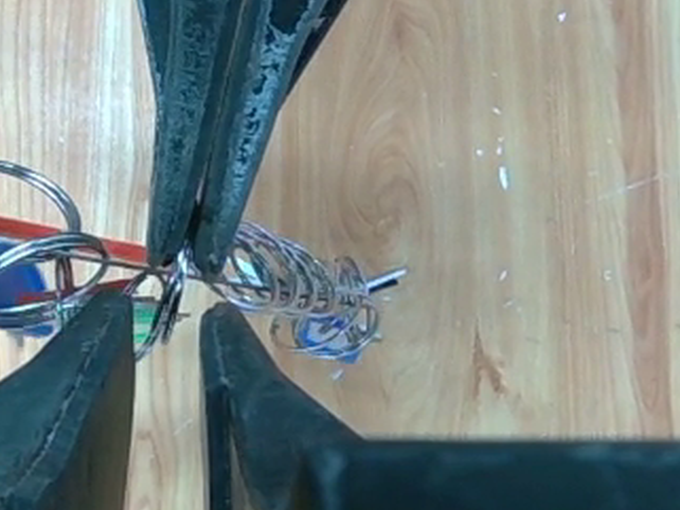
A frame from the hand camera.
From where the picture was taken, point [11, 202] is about 33.9cm away.
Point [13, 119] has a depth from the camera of 34.1cm.
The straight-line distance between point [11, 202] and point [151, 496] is 12.4cm.
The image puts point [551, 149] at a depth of 37.1cm.
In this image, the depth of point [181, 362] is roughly 34.3cm.
